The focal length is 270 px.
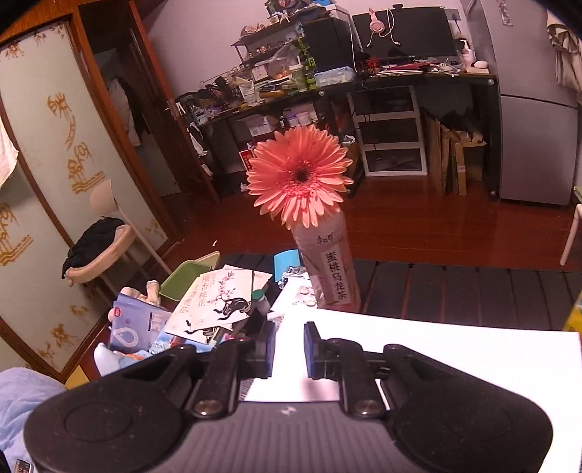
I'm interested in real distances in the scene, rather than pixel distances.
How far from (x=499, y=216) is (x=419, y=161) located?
2.256 feet

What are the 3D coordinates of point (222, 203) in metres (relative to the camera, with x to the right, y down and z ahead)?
(-0.585, -0.539, 2.297)

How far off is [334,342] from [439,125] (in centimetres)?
151.3

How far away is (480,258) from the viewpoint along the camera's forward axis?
1.005 meters

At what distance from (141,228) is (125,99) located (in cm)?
169.3

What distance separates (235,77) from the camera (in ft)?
5.667

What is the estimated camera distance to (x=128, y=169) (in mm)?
1573

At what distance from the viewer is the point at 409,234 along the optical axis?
1278 mm

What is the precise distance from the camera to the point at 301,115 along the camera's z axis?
5.226 ft

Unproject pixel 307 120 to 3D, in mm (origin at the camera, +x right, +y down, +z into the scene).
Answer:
(119, -940, 1588)

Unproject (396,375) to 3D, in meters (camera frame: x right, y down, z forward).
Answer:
(0.031, 0.032, 0.069)

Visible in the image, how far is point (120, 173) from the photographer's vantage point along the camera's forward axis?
1.526 meters

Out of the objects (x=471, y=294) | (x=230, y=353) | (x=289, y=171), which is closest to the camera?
(x=230, y=353)

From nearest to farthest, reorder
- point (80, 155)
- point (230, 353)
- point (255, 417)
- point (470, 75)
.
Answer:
1. point (255, 417)
2. point (230, 353)
3. point (470, 75)
4. point (80, 155)

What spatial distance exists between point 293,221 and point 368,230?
4.038 ft

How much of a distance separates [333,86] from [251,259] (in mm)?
1143

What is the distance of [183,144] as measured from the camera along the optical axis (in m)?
2.060

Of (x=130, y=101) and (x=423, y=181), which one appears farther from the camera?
(x=130, y=101)

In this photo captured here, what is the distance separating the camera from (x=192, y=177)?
2.470m

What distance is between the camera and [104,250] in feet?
3.296

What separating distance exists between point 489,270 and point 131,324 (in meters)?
0.991

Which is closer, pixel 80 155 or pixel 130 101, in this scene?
pixel 80 155

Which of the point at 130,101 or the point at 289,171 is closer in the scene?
the point at 289,171
